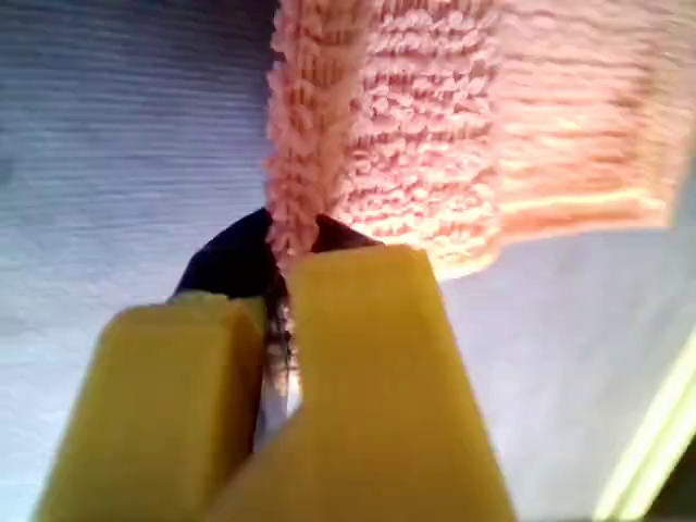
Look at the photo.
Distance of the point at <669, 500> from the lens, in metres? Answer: About 0.422 metres.
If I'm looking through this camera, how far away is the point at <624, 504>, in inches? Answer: About 15.5 inches.
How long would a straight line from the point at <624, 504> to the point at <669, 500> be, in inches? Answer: About 2.2 inches.
